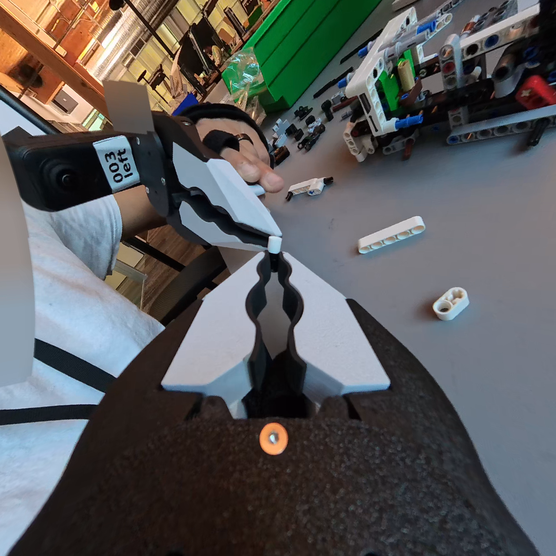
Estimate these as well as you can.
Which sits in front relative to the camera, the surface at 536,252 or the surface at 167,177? the surface at 536,252
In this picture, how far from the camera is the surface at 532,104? 126 mm
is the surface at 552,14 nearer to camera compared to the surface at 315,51 yep
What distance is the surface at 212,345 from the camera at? 76 mm
